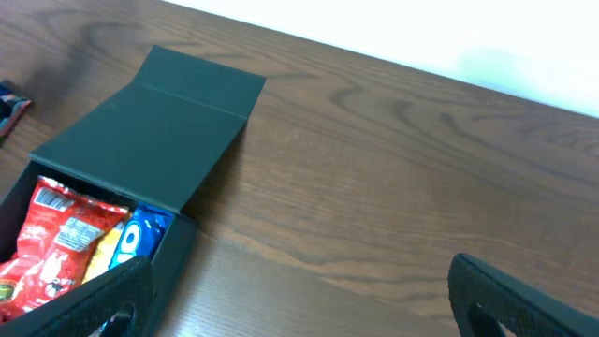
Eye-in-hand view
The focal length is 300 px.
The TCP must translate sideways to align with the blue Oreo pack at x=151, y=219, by 6.4 in left.
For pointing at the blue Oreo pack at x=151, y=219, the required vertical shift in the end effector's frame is down.
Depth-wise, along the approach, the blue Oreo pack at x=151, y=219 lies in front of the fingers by 8.2 in.
